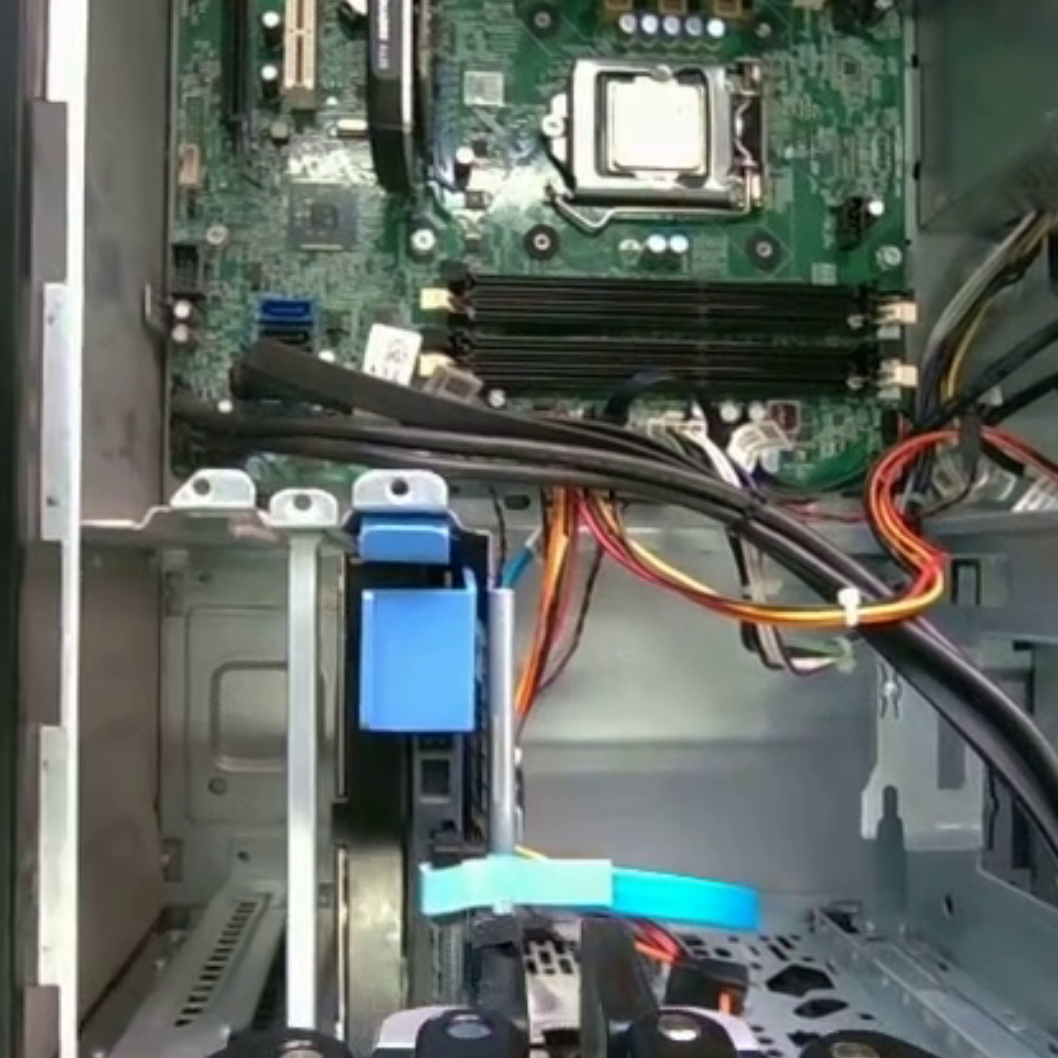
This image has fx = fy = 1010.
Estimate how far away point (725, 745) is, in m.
0.353
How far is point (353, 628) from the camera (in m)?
0.190
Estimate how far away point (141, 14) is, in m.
0.293
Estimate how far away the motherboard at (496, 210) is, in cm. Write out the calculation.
True size ≈ 24.6 cm
Edges: (172, 210), (906, 210)
Size in the image = 906 − 172 = 734 px
Depth = focal length × true size ÷ size in the image = 1010 × 24.6 ÷ 734 = 33.9 cm
